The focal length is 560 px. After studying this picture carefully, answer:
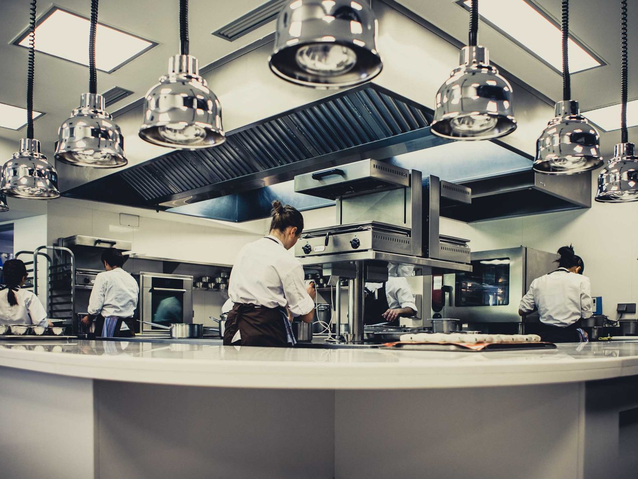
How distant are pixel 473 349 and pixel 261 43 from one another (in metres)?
2.54

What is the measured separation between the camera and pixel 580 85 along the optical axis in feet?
13.4

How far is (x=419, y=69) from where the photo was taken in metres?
3.07

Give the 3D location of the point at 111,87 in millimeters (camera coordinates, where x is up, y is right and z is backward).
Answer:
(1120, -1528, -4206)

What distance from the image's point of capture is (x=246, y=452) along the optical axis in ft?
5.05

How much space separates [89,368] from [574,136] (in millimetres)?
1749

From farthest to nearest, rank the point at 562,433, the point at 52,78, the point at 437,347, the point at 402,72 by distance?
the point at 52,78, the point at 402,72, the point at 437,347, the point at 562,433

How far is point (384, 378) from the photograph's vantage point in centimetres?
112

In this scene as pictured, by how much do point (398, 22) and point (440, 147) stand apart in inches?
63.6

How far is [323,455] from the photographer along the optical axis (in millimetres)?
1717

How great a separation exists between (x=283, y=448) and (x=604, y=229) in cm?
505

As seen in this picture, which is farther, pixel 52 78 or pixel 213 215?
pixel 213 215

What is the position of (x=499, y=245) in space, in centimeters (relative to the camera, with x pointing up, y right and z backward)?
(-6, 201, -626)

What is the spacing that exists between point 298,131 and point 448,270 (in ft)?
4.52

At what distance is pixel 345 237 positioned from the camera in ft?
10.9

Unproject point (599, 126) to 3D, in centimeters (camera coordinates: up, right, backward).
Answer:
(99, 244, -487)

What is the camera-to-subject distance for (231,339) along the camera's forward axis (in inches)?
107

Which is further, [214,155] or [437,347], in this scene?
[214,155]

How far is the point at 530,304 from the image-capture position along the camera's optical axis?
194 inches

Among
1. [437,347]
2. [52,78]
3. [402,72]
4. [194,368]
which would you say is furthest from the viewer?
[52,78]

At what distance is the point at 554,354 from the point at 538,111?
3000mm

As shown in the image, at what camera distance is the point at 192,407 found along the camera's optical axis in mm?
1457

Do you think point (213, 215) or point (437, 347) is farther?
point (213, 215)
